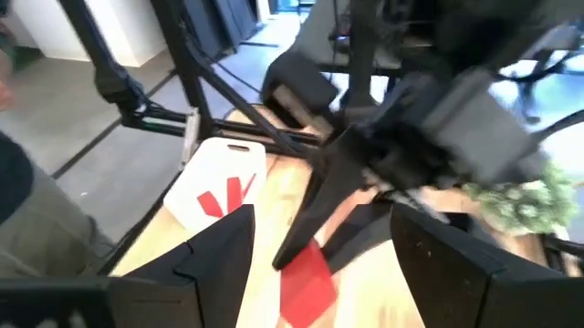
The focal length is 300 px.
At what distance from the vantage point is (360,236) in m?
0.182

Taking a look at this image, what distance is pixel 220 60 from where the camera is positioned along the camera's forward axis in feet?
9.637

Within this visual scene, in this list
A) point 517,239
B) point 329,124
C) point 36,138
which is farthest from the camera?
point 36,138

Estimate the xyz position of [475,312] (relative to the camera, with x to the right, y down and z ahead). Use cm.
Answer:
(3.8, 3.2, 6.3)

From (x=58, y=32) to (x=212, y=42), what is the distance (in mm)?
1550

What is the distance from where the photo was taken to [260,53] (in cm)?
299.2

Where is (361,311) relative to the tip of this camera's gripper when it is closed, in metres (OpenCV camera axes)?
(0.089, 0.210, 0.351)

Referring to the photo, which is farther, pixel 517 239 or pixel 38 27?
pixel 38 27

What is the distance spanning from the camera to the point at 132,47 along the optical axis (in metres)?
2.875

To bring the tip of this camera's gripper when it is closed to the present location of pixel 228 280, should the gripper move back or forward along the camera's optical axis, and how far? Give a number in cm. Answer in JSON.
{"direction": "back", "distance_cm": 3.1}

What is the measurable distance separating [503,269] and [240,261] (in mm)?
66

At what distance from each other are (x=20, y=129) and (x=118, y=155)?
1.002 metres

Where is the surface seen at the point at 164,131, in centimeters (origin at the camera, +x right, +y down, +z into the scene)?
(-36.1, -9.0, 79.8)

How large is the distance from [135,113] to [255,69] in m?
2.087

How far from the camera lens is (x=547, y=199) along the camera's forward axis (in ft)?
1.459

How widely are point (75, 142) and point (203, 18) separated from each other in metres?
1.520

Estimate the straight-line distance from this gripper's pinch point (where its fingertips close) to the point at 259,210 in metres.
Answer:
0.511

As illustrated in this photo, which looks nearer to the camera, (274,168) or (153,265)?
(153,265)

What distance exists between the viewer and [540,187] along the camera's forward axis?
0.447 m

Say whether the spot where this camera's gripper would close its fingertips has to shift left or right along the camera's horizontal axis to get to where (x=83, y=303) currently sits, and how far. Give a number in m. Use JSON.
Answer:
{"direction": "left", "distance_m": 0.037}

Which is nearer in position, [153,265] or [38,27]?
[153,265]

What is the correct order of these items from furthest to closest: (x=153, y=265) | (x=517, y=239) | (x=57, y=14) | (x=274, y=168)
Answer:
1. (x=57, y=14)
2. (x=274, y=168)
3. (x=517, y=239)
4. (x=153, y=265)

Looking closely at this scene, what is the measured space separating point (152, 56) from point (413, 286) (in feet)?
11.868

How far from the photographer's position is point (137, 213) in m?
1.691

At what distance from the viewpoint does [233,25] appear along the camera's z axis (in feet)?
9.804

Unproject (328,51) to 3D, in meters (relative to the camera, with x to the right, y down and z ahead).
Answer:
(0.094, -0.359, 0.938)

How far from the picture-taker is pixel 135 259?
0.542m
